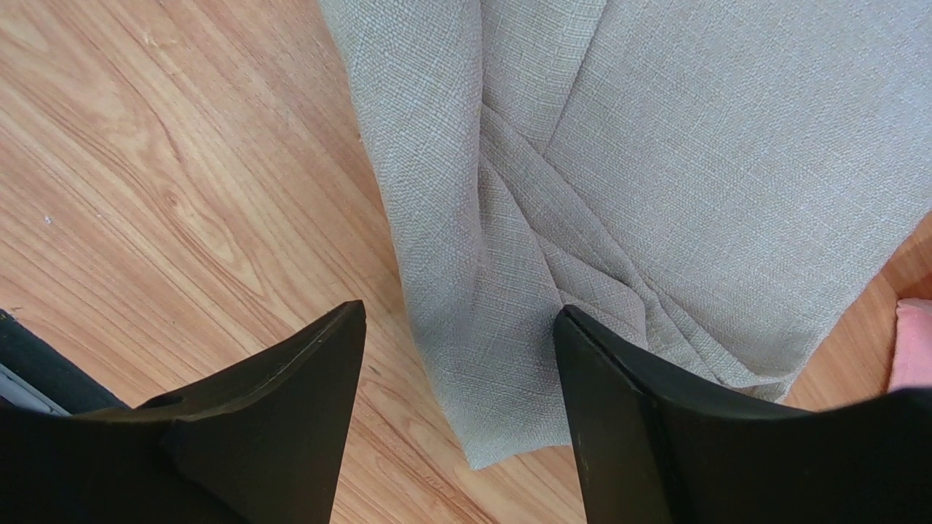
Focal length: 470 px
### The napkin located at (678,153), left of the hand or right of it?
right

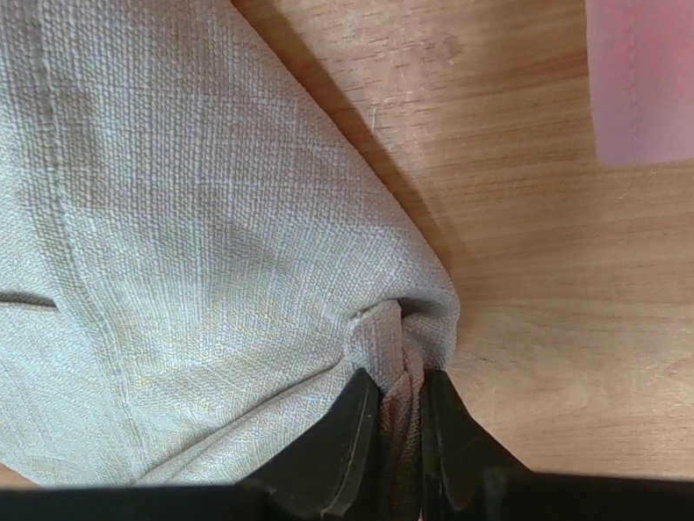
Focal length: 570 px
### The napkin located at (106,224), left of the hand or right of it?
left

